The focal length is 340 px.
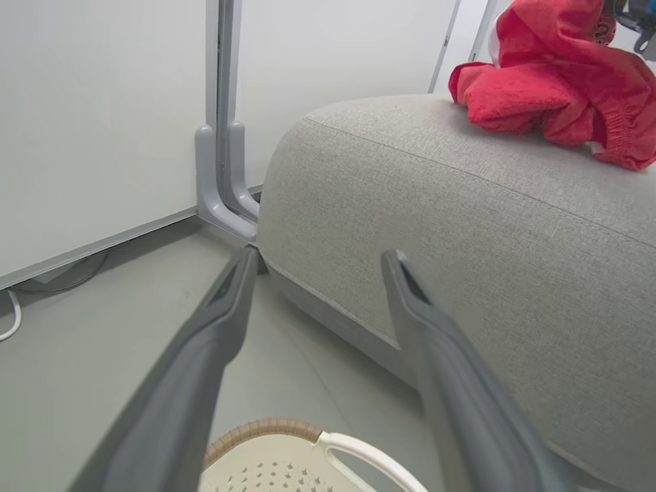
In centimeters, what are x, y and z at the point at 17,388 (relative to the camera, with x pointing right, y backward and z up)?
(-38.9, -40.8, -17.9)

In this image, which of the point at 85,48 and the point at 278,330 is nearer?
the point at 85,48

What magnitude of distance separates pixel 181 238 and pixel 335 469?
0.582 meters

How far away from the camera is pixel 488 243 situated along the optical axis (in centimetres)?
30.4

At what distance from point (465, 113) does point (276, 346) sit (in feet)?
1.412

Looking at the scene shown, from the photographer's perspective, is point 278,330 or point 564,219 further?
point 278,330

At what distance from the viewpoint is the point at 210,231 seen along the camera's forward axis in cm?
75.4

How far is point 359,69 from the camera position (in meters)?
0.927

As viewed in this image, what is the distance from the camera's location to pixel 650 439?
0.272 meters

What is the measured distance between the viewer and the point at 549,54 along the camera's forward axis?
12.53 inches

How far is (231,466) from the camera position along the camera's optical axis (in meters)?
0.269

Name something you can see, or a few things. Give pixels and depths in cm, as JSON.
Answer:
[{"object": "grey partition post", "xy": [223, 170], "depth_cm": 71.4}, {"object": "grey seat", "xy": [507, 259], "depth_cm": 29.8}]

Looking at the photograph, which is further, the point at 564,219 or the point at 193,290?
the point at 193,290

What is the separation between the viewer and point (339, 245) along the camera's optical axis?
0.406 meters

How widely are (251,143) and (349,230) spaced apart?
0.458 meters

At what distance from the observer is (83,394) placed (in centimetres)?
41.9

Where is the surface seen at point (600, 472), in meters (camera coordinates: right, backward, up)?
(0.263, -0.311, -0.219)

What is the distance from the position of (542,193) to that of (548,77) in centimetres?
12.3
